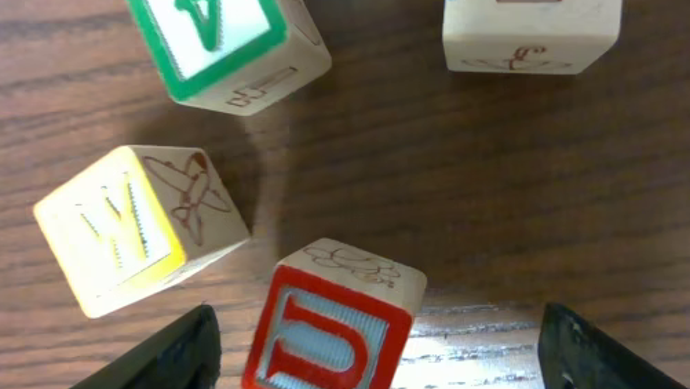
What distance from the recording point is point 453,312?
11.5 cm

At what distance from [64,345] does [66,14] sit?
0.339ft

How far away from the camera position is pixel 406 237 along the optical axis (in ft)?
0.382

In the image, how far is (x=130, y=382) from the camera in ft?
0.217

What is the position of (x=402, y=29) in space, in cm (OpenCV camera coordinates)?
(1.5, -4.2, 11.3)

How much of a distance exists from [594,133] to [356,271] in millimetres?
65

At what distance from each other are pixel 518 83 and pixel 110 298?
0.108 meters

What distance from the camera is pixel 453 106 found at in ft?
0.363

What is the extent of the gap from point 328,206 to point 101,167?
54 mm

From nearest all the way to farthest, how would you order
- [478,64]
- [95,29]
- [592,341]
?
[592,341] < [478,64] < [95,29]

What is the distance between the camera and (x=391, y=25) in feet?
0.372

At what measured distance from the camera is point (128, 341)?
0.466ft

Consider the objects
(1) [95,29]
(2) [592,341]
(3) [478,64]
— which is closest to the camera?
(2) [592,341]

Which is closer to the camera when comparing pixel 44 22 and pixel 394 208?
pixel 394 208

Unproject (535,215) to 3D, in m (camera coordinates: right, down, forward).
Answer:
(0.047, 0.005, 0.107)

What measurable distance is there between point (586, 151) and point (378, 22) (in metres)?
0.061

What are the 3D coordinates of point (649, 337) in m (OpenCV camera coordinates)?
(0.073, 0.034, 0.102)

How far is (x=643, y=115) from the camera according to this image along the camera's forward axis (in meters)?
0.099

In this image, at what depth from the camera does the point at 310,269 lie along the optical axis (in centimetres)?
9.3

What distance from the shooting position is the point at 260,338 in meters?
0.095

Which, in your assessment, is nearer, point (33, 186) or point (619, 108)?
point (619, 108)

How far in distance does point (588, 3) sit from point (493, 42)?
1.7 cm

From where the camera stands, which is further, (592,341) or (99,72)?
(99,72)
